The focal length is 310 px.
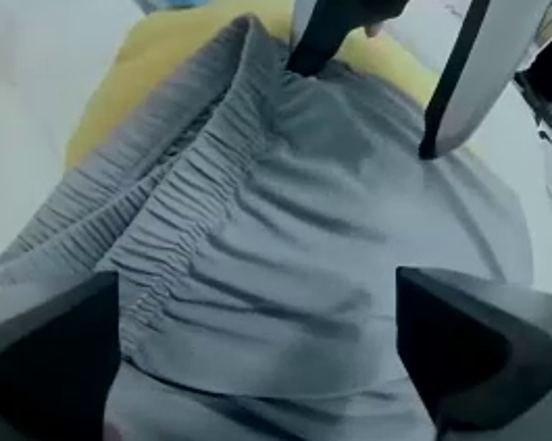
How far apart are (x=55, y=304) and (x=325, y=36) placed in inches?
6.51

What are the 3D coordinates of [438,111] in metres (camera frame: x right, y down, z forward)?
(0.067, -0.041, 0.113)

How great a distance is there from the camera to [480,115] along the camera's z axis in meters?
0.10

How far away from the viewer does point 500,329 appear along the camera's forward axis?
5.0 centimetres

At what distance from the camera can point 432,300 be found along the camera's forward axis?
0.236ft

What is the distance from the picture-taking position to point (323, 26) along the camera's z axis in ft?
0.47

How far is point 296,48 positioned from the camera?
147 millimetres

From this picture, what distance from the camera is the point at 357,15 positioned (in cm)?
15.1

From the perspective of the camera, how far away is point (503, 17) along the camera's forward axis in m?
0.09

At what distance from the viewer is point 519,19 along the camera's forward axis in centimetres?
8.2

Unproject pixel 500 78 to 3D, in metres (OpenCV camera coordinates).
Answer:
(0.086, -0.048, 0.094)
